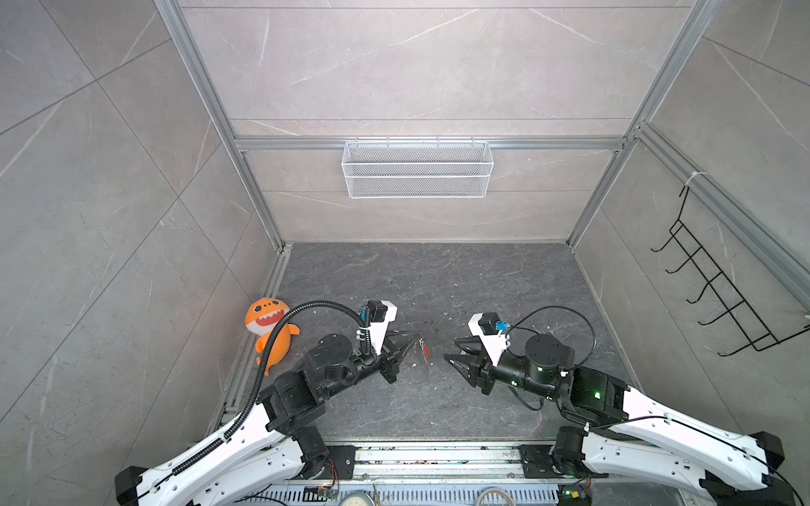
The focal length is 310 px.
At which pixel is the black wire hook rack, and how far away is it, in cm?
(706, 268), 72.2 cm
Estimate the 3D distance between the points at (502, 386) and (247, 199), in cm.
102.2
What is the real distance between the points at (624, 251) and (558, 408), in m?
0.721
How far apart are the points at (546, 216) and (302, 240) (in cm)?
96.7
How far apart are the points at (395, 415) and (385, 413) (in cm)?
2.8
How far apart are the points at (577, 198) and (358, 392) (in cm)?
99.1
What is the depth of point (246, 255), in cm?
101.6
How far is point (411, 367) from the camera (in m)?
0.909
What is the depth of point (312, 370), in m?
0.448
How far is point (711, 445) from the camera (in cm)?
43.1
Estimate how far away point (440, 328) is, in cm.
99.0
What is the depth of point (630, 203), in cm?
96.8
